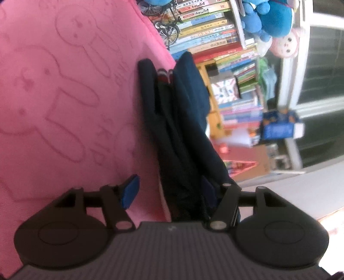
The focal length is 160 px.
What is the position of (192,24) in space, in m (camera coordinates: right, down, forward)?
(0.059, -0.330, 0.376)

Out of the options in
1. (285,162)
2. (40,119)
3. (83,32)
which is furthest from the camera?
(285,162)

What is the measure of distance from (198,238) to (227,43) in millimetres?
528

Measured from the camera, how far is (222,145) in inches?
29.96

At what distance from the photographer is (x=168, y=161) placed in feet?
0.571

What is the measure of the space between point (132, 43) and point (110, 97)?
0.132 metres

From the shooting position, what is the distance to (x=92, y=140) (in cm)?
13.2

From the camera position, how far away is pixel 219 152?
76.9 centimetres

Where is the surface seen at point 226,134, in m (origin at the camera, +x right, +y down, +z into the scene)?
(0.300, -0.028, 0.847)

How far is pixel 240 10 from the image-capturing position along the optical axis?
31.0 cm

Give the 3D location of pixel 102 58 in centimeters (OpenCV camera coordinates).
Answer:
(-8.1, -9.3, 15.6)

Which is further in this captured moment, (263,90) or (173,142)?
(263,90)

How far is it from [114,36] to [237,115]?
2.295 feet

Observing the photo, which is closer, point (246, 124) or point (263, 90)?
point (263, 90)

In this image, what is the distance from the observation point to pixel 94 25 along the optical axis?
14.4 centimetres

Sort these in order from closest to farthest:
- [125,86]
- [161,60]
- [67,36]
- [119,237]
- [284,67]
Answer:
[119,237], [67,36], [125,86], [161,60], [284,67]

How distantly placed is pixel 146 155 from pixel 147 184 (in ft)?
0.128

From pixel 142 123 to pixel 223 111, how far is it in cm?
56.6

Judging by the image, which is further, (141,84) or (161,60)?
(161,60)

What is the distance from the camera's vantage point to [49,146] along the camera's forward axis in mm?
89

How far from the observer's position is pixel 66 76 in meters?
0.109

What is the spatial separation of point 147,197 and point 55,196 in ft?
0.419

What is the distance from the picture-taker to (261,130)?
2.641ft
